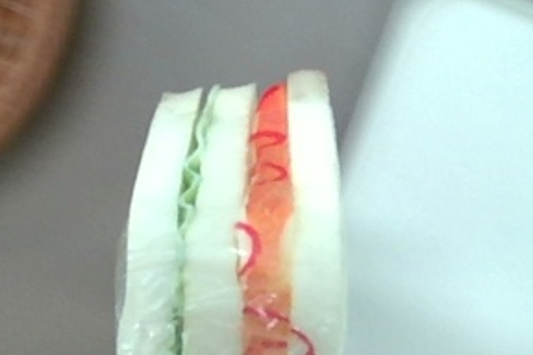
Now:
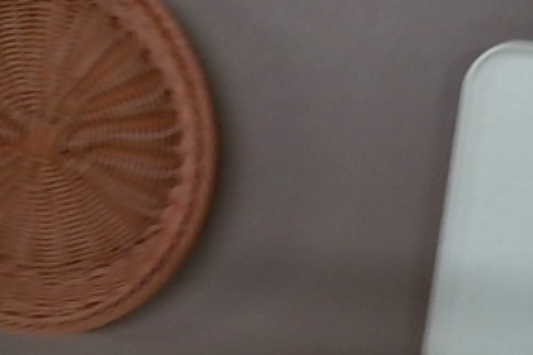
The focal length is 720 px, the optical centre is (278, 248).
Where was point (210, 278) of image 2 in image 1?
[32, 188]
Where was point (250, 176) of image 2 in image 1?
[112, 70]
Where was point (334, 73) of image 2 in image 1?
out of view
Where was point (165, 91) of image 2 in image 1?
out of view
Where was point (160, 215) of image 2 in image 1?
out of view
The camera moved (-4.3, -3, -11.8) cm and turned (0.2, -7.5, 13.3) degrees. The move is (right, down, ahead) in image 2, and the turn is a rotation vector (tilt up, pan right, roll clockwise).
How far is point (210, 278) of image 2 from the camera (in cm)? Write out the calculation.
Match in image 1: (32, 188)
Lens distortion: small
Without the rotation = (32, 188) rotated by (-0.2, 7.5, -13.3) degrees = (126, 238)
Parallax in x = 126 − 210 = -84 px
Pixels from centre = 126 − 278 = -152 px
Depth = (focal length × move right − pixels from centre × move ahead) / parallax = (720 × (-4.3) − (-152) × (-11.8)) / (-84) = (-3096 − 1793.6) / (-84) = -4889.6 / (-84) = 58.2 cm
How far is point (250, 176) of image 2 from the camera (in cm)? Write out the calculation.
Match in image 1: (112, 70)
Lens distortion: small
Without the rotation = (112, 70) rotated by (-0.2, 7.5, -13.3) degrees = (173, 108)
Parallax in x = 173 − 250 = -77 px
Pixels from centre = 173 − 278 = -105 px
Depth = (focal length × move right − pixels from centre × move ahead) / parallax = (720 × (-4.3) − (-105) × (-11.8)) / (-77) = (-3096 − 1239) / (-77) = -4335 / (-77) = 56.3 cm
